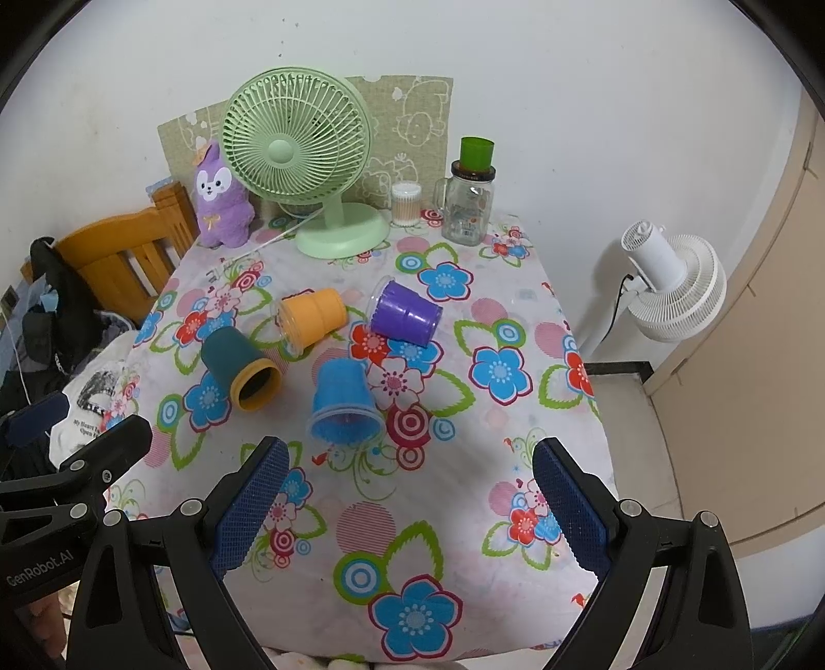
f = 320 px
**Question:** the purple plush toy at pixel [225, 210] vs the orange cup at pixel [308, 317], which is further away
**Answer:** The purple plush toy is deeper.

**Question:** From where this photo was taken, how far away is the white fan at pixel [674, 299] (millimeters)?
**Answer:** 508 millimeters, roughly.

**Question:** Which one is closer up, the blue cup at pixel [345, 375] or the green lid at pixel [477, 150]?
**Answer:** The closer one is the blue cup.

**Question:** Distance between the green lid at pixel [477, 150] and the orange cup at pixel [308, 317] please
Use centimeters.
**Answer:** 34.9 centimeters

